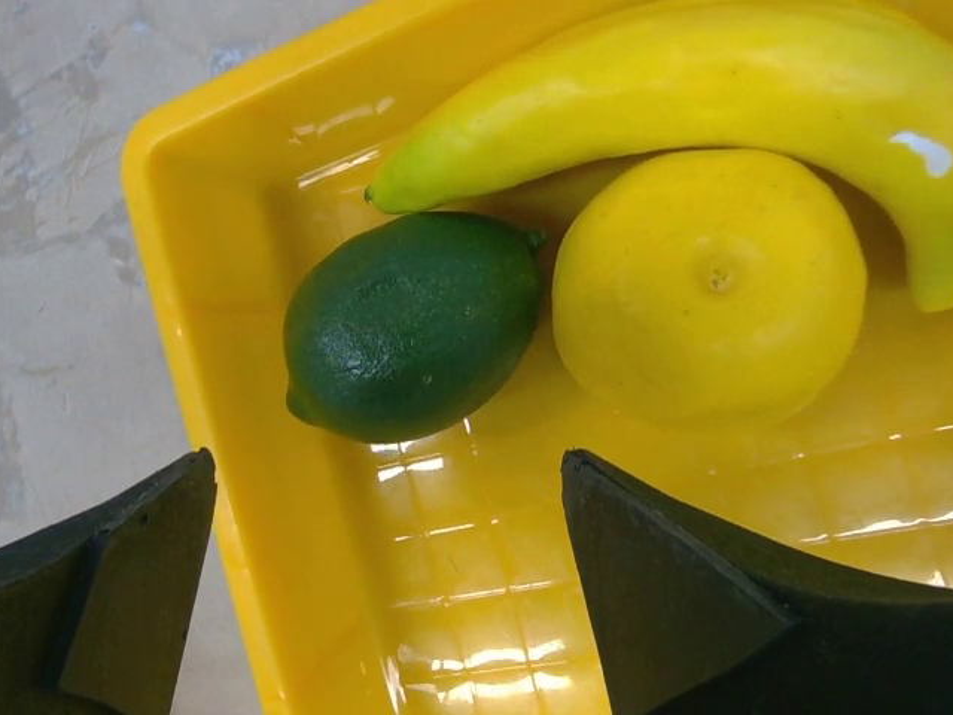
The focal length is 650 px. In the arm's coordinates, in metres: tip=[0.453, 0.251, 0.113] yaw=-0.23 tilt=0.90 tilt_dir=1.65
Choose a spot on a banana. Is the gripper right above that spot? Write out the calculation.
Banana: pixel (824, 82)
Going straight down, the gripper lands at: (481, 446)
Gap right in the image ~ 0.093 m
Gap up in the image ~ 0.086 m
Image right, in the arm's axes = (cos(yaw), sin(yaw)) = (cos(-0.23), sin(-0.23)) = (0.974, -0.228)
Image up, in the arm's axes = (-sin(yaw), cos(yaw)) = (0.228, 0.974)
Move = gap right * image right + gap up * image up = 0.093 * (0.974, -0.228) + 0.086 * (0.228, 0.974) = (0.110, 0.063) m
Goal = tip + move = (0.453, 0.251) + (0.110, 0.063) = (0.563, 0.314) m
Distance to move = sqrt(0.110**2 + 0.063**2) = 0.127 m
Lined up (within 0.02 m)? 0.127 >= 0.02, so no
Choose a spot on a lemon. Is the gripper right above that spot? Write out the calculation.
Lemon: pixel (711, 267)
Going straight down, the gripper lands at: (481, 446)
Gap right in the image ~ 0.070 m
Gap up in the image ~ 0.047 m
Image right, in the arm's axes = (cos(yaw), sin(yaw)) = (cos(-0.23), sin(-0.23)) = (0.974, -0.228)
Image up, in the arm's axes = (-sin(yaw), cos(yaw)) = (0.228, 0.974)
Move = gap right * image right + gap up * image up = 0.070 * (0.974, -0.228) + 0.047 * (0.228, 0.974) = (0.079, 0.030) m
Goal = tip + move = (0.453, 0.251) + (0.079, 0.030) = (0.532, 0.281) m
Distance to move = sqrt(0.079**2 + 0.030**2) = 0.085 m
Lined up (within 0.02 m)? 0.085 >= 0.02, so no
